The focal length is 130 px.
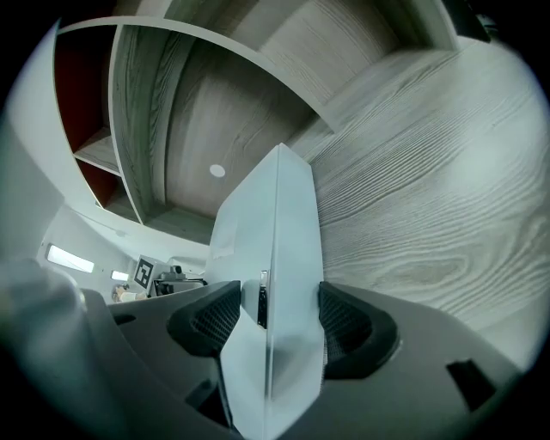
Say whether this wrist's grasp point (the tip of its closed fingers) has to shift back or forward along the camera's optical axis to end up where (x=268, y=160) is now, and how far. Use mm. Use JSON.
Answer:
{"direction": "forward", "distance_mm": 24}

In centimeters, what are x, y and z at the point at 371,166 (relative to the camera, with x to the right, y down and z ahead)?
(9.6, -5.3, 10.8)

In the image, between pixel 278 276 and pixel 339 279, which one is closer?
pixel 278 276

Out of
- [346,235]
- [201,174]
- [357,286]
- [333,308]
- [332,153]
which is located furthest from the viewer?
[201,174]

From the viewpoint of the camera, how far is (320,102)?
0.418ft

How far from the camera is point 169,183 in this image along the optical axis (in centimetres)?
39.6

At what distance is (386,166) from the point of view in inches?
3.74

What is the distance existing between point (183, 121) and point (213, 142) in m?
0.093

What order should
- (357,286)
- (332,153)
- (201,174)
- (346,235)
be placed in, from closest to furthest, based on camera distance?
(357,286)
(346,235)
(332,153)
(201,174)

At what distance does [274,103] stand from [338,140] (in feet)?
0.563

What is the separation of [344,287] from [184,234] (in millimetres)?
622

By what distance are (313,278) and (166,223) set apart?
0.628 meters

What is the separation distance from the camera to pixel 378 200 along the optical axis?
0.096m

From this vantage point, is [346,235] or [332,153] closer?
[346,235]

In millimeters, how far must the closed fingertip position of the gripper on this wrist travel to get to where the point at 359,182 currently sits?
128

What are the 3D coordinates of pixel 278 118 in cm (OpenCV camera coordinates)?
(0.5, -22.4, 24.7)

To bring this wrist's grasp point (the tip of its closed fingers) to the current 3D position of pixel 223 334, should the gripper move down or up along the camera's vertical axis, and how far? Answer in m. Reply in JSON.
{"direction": "down", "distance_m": 0.023}

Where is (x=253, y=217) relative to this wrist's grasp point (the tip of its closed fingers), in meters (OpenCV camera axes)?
(-0.013, -0.054, 0.008)

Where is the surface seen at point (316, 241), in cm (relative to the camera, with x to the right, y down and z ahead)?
(3.6, 1.9, 11.1)

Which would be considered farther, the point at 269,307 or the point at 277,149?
the point at 277,149

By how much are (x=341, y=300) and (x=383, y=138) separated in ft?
0.513

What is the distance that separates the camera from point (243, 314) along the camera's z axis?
8.9cm

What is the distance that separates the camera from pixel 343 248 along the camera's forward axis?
0.111m

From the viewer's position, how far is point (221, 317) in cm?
6.5

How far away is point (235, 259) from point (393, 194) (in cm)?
14.9

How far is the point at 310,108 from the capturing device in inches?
8.81

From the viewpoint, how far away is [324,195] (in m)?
0.149
